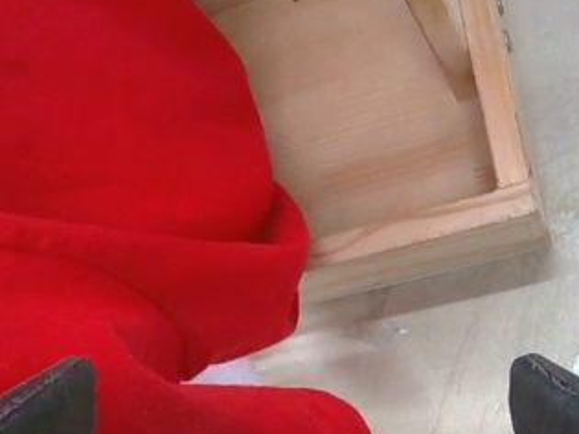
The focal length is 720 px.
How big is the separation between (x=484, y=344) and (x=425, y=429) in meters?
0.054

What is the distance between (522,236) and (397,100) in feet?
0.401

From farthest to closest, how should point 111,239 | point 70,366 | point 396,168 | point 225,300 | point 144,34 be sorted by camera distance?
1. point 396,168
2. point 144,34
3. point 225,300
4. point 111,239
5. point 70,366

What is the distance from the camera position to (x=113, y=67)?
0.997 ft

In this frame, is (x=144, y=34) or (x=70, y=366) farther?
(x=144, y=34)

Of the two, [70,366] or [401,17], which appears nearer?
[70,366]

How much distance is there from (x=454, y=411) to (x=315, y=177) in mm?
161

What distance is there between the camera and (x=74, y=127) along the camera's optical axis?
26.6 centimetres

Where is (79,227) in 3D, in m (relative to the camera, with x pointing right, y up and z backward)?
(-0.056, -0.003, -0.195)

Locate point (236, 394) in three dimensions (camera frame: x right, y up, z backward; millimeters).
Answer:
(-15, -49, -195)

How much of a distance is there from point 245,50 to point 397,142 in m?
0.136

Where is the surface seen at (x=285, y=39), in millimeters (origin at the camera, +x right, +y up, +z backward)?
(-2, 114, -481)

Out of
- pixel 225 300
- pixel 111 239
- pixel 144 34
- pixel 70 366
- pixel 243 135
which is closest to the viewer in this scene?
pixel 70 366

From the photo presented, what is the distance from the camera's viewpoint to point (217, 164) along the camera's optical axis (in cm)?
34.1

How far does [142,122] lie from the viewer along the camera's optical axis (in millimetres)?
306

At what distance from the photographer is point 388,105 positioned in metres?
0.430

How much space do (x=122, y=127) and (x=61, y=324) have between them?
5.53 inches

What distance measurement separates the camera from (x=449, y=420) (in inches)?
14.24

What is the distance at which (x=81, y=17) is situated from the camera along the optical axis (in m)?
0.297

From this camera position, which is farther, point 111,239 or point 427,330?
point 427,330

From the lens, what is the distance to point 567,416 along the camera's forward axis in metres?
0.113

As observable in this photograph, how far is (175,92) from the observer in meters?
0.340

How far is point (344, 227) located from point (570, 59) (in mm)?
152
